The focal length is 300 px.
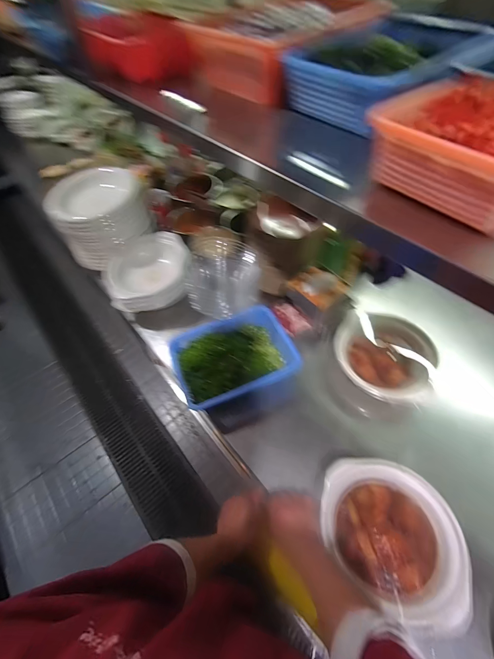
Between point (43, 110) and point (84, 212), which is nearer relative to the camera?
point (84, 212)

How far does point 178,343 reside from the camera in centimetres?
78.1

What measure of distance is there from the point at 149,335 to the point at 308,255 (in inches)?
21.66

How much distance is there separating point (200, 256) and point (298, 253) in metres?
0.283

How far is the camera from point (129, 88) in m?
0.679

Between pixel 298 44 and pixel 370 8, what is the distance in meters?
0.230

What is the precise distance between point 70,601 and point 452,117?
66.2cm

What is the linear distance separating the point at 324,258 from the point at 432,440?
533 mm

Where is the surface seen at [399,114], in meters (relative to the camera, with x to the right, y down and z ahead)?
(0.197, -0.280, 0.399)

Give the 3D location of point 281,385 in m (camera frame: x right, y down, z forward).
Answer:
(0.087, 0.145, 0.767)

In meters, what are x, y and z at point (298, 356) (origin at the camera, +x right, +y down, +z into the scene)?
(0.129, 0.071, 0.759)

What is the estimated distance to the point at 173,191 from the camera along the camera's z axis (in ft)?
3.860

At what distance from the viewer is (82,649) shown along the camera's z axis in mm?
212

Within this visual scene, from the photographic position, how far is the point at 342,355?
794 millimetres

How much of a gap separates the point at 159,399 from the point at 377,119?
150.5 centimetres

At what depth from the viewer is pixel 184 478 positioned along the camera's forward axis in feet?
4.589

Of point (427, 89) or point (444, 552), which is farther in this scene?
point (444, 552)

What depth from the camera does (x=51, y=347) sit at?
5.743 ft

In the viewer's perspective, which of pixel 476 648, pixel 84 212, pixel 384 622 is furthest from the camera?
pixel 84 212

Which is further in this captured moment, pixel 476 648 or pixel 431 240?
pixel 476 648

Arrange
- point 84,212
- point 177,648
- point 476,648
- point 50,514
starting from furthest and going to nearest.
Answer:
point 50,514 > point 84,212 > point 476,648 > point 177,648

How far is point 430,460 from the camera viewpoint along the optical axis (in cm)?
68.9

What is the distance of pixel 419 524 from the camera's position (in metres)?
0.576
